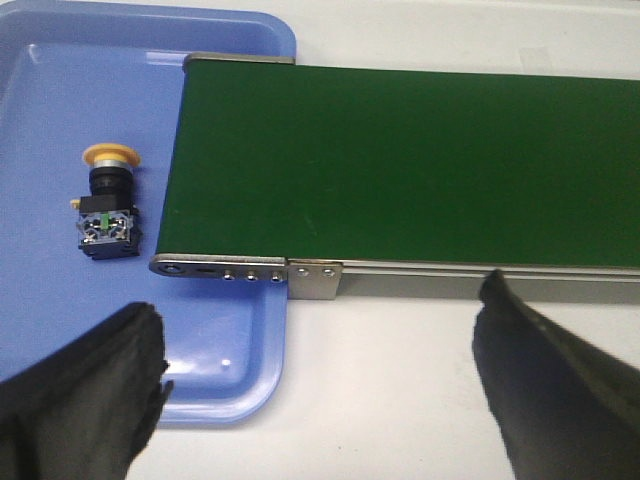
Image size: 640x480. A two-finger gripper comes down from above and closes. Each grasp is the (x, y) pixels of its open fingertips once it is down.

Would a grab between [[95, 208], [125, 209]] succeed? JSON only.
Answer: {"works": false, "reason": "too_narrow"}

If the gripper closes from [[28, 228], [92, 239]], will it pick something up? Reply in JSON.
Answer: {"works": false, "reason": "finger_hits_object"}

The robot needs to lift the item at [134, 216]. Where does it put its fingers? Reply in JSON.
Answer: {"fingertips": [[63, 213], [155, 204]]}

